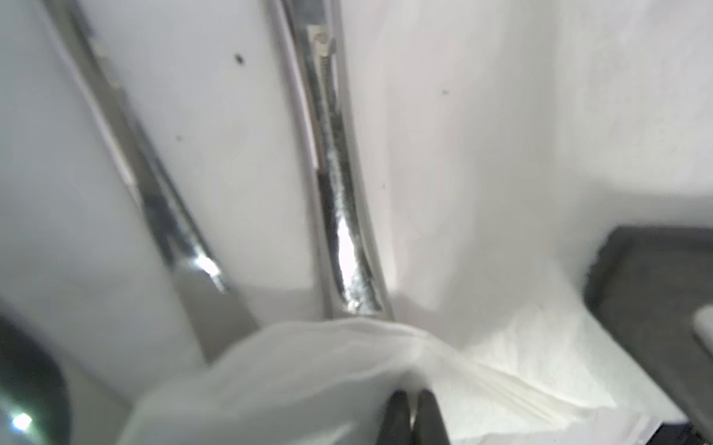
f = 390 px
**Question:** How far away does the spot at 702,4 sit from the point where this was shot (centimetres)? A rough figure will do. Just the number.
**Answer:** 5

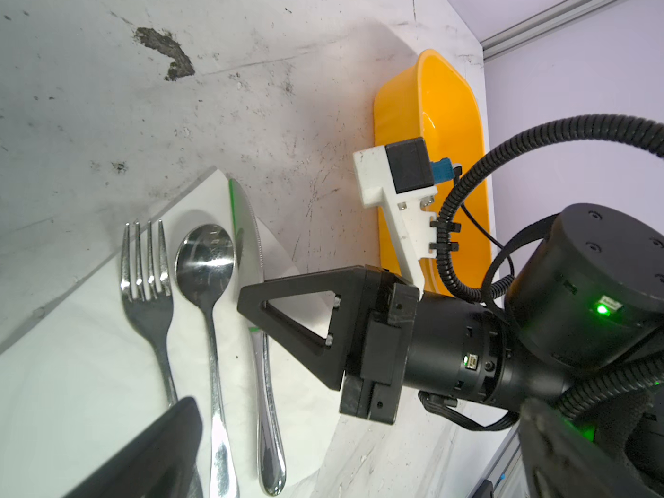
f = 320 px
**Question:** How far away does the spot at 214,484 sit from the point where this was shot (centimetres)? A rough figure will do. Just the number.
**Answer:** 20

